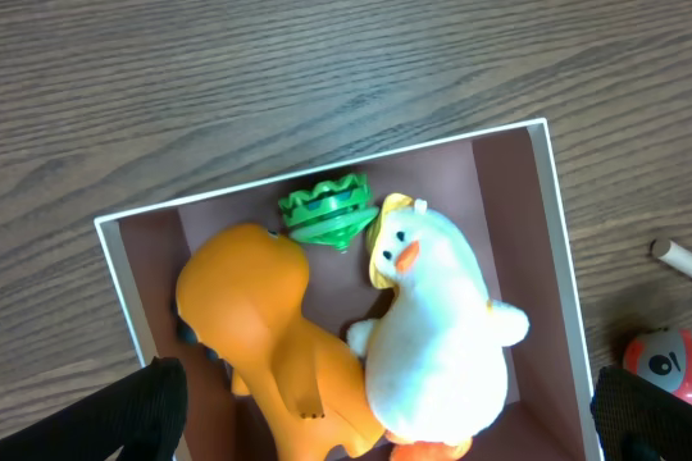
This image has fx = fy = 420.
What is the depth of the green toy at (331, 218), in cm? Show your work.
Physical span ≈ 3.9 cm
Endpoints: (319, 183), (343, 250)
Span in pixels = √((343 - 319)² + (250 - 183)²) = 71 px
Depth = focal length · physical span / span in pixels = 420 · 3.9 / 71 = 23.1 cm
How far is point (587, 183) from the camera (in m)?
0.29
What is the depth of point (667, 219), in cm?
30.1
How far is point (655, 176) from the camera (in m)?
0.30
